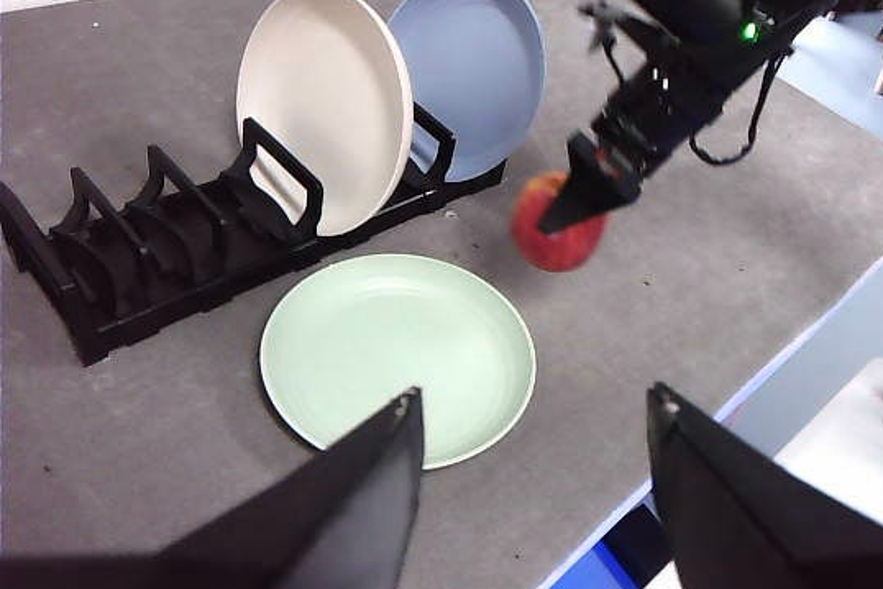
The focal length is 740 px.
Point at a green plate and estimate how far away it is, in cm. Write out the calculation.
Position in the image: (378, 325)
Endpoints: (265, 331), (532, 383)
Size in the image = √((532 - 265)² + (383 - 331)²) = 272 px
True size ≈ 20.0 cm
Depth = focal length × true size / size in the image = 740 × 20.0 / 272 = 54.4 cm
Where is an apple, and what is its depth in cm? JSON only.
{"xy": [555, 251], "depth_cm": 58.8}
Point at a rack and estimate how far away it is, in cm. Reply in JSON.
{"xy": [122, 274], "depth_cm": 55.6}
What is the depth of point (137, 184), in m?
0.647
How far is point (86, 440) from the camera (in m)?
0.479
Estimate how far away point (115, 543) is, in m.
0.440
